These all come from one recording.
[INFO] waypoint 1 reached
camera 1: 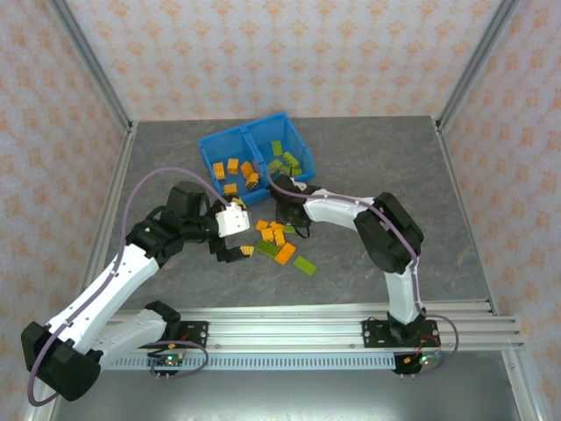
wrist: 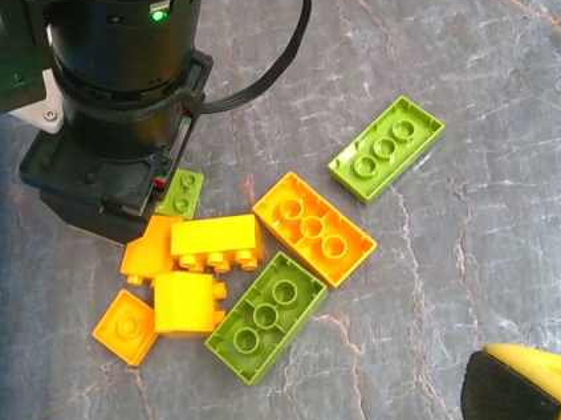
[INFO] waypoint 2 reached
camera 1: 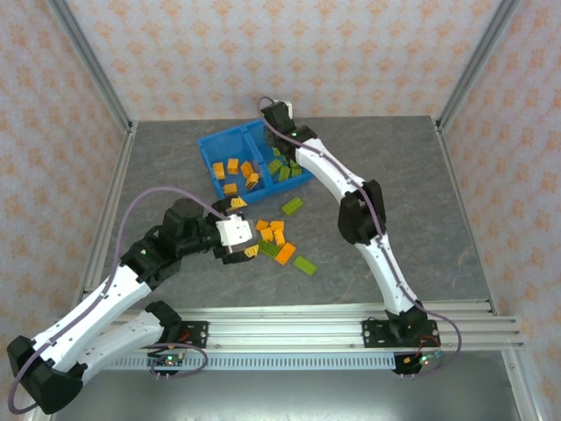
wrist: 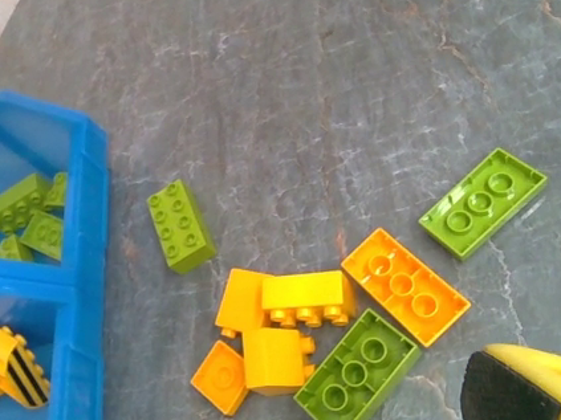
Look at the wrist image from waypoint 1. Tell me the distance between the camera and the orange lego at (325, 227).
roughly 28.8 centimeters
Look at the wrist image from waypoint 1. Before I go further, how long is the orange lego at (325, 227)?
roughly 6.4 centimeters
